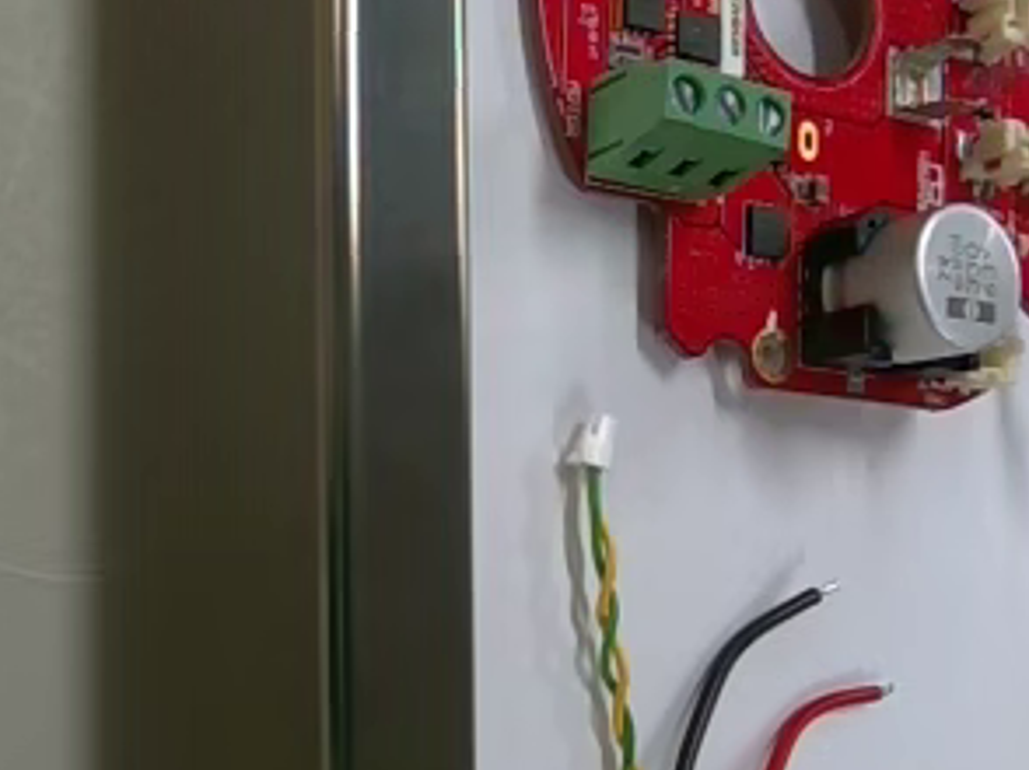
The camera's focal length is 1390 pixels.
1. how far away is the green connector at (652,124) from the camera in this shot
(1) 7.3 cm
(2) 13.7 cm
(2) 13.7 cm
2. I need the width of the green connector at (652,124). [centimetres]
2.1 cm
